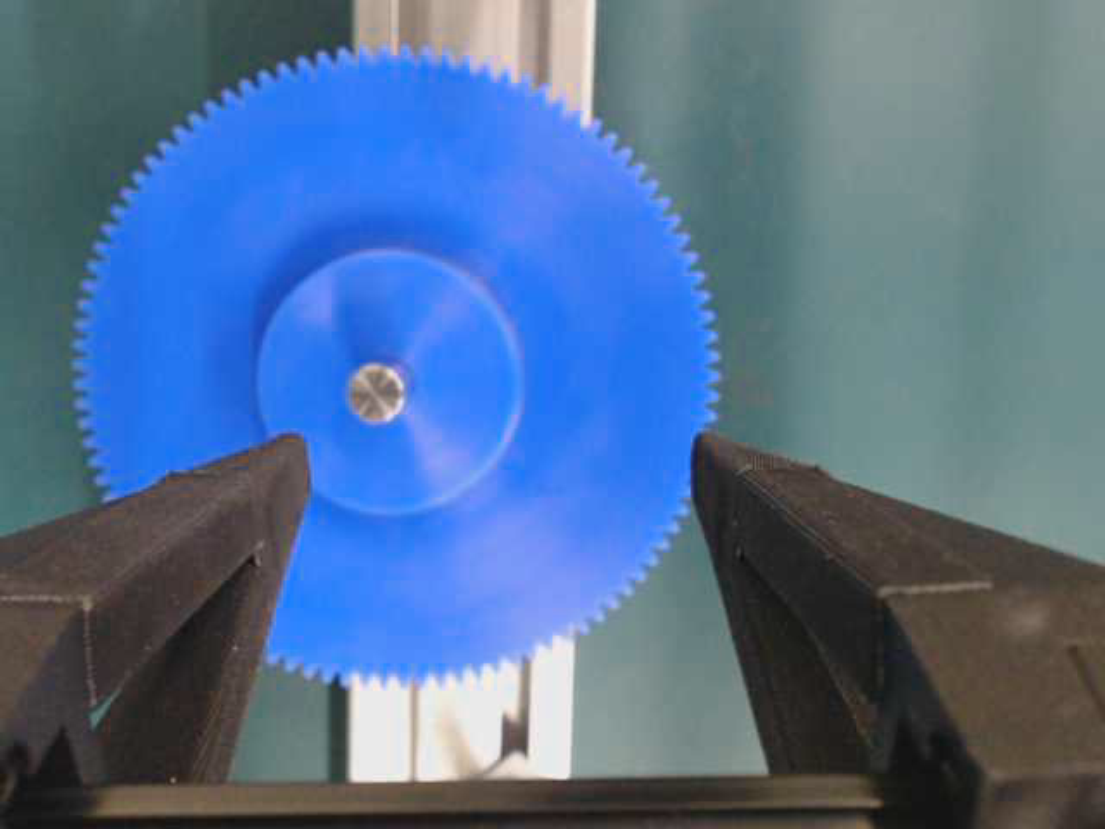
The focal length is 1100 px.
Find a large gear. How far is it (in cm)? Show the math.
Location: (385, 258)
Edges: (174, 138), (634, 579)
Apparent span = √((634 − 174)² + (579 − 138)²) = 637 px
Physical span ≈ 14.8 cm
Depth = focal length × physical span / apparent span = 1100 × 14.8 / 637 = 25.6 cm
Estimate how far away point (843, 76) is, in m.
0.299
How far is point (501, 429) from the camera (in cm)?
25.1
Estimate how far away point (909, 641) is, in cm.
9.3
